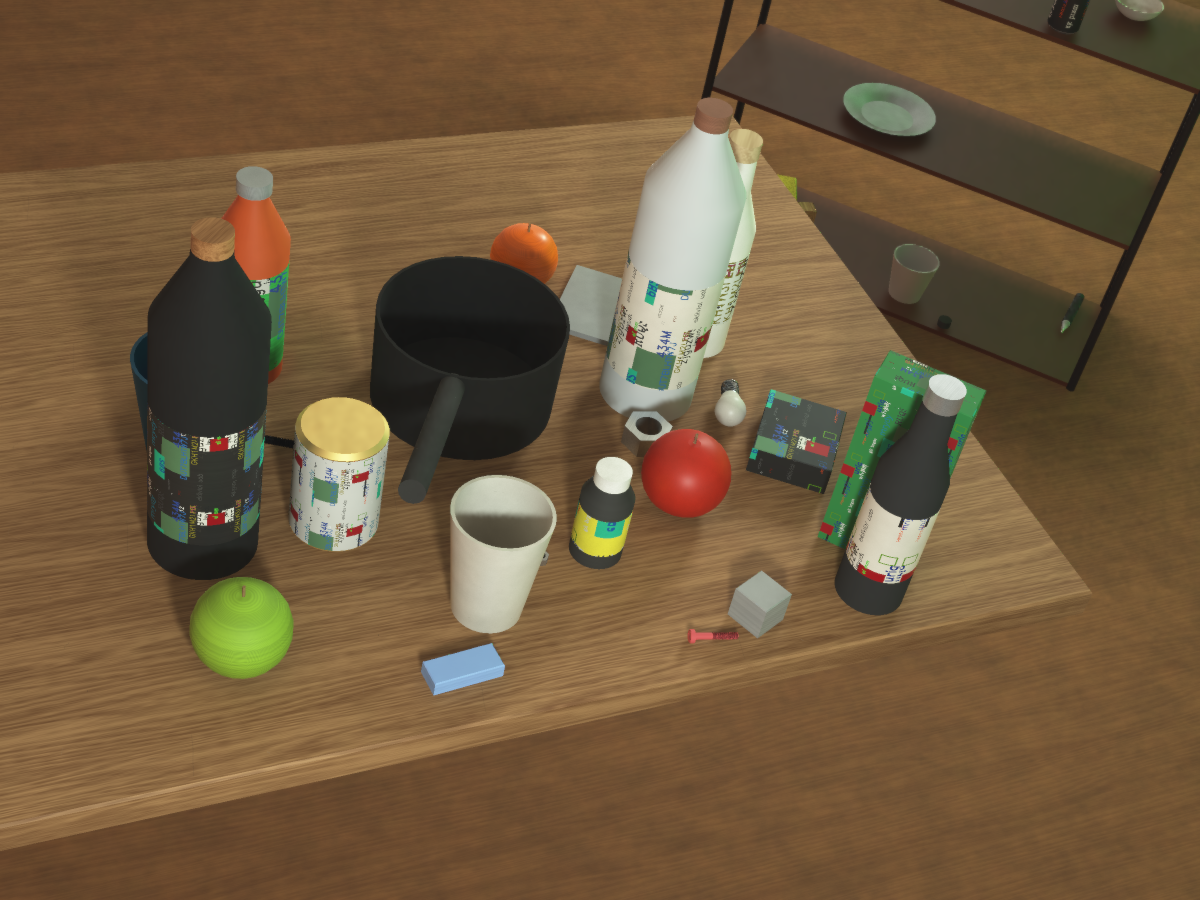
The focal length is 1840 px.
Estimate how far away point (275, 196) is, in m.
1.841
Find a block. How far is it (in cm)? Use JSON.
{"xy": [759, 604], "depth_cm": 149.4}
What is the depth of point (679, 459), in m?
1.556
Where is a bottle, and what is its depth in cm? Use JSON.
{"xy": [603, 515], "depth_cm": 149.6}
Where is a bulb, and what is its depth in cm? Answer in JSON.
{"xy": [730, 404], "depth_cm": 168.1}
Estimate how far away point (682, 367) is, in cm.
164.7
